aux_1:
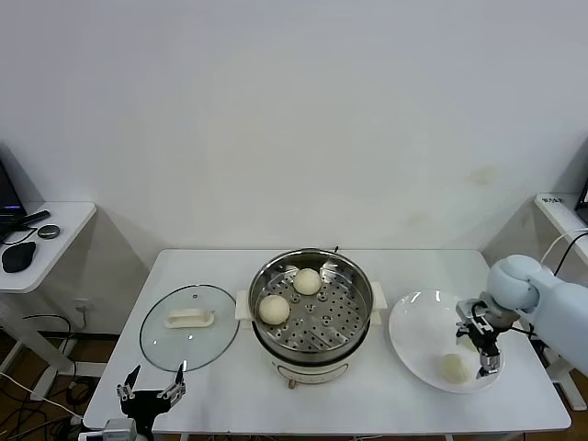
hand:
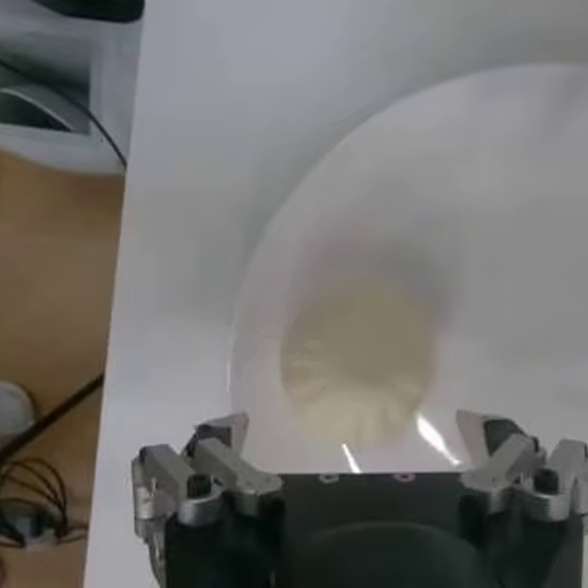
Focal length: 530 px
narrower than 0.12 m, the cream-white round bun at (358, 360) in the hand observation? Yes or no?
yes

